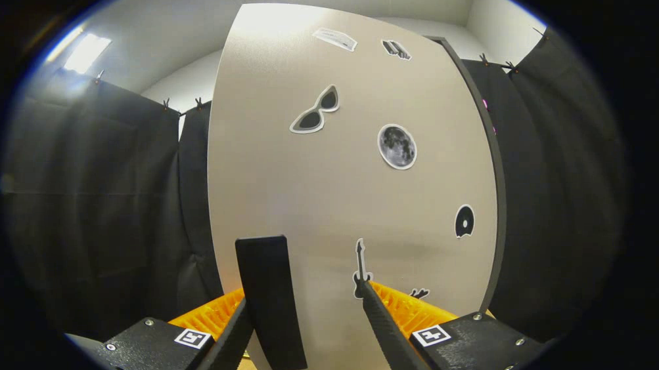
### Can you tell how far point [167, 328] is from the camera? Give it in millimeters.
Around 54 millimeters.

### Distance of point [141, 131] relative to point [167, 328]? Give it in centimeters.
Around 124.1 centimeters.

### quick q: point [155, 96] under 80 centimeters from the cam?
Nope.

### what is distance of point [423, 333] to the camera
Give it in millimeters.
Around 65 millimeters.

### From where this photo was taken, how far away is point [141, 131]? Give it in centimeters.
Around 78.1 centimeters.

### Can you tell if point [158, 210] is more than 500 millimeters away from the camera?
Yep.

